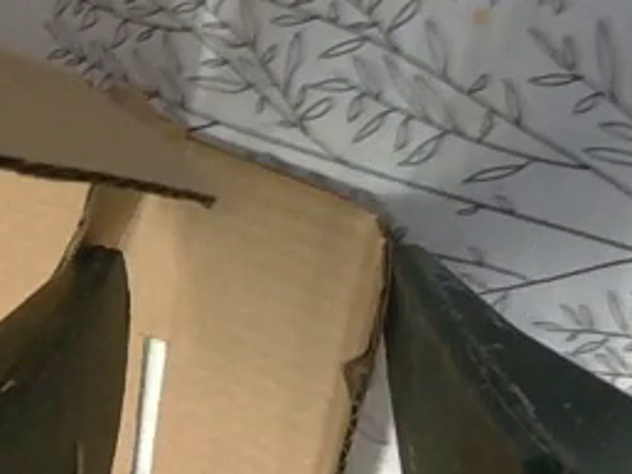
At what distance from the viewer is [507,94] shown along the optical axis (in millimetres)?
135

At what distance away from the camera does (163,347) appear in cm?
17.7

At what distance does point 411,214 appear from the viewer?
5.87 inches

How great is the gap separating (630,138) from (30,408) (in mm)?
79

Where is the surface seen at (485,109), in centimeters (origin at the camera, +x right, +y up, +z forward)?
(2.2, 1.7, 13.7)

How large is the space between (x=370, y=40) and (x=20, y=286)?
0.276 feet

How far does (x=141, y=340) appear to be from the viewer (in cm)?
17.9

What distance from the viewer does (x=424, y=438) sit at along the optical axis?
112 mm

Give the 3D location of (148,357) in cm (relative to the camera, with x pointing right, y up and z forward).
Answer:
(-2.8, -2.0, 18.0)

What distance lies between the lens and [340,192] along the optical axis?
0.500 feet

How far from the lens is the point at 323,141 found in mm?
149

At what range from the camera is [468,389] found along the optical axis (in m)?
0.092

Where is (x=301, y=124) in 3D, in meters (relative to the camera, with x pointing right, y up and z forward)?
(-0.002, 0.016, 0.149)

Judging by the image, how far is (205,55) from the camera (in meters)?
0.150

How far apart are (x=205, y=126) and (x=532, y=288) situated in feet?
0.170
